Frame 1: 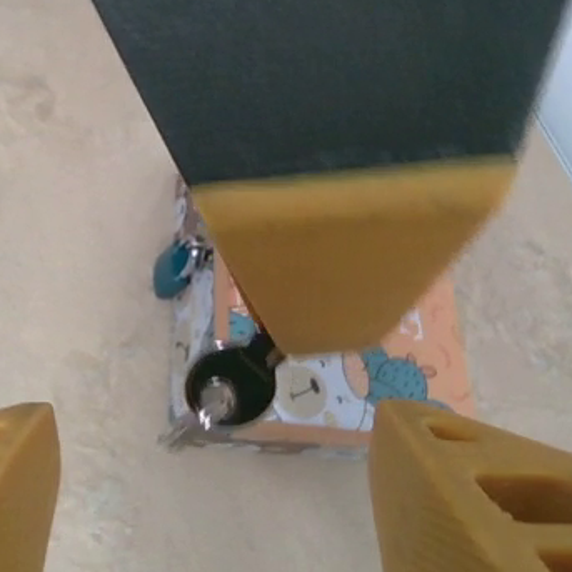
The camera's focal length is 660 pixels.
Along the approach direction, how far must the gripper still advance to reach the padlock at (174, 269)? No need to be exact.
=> Approx. 0.21 m
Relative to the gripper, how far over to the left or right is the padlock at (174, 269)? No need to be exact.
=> 0.02 m to the left
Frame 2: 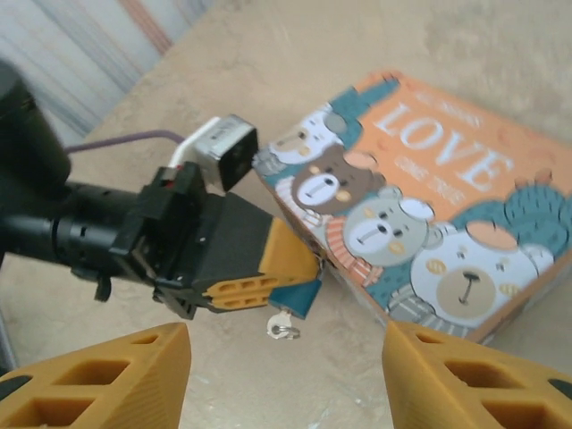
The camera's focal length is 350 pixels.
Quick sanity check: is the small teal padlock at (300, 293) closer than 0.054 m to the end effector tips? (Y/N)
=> N
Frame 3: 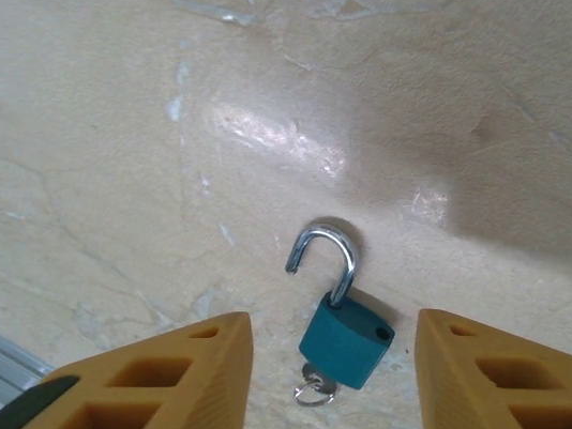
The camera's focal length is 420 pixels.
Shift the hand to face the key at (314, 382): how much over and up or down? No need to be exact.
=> 0.01 m to the left / 0.06 m down
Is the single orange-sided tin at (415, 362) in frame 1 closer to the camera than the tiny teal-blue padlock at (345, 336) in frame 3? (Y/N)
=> N
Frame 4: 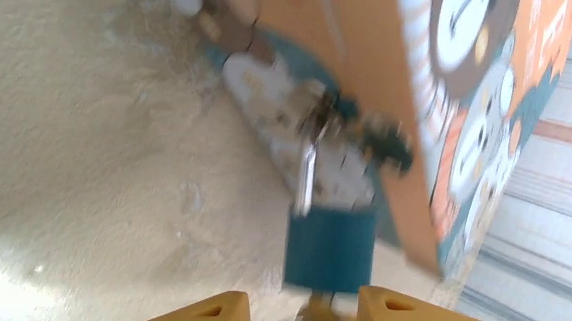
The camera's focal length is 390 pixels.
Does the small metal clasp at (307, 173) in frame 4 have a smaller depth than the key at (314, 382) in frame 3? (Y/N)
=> Y
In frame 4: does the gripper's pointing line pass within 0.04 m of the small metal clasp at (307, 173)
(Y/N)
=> Y
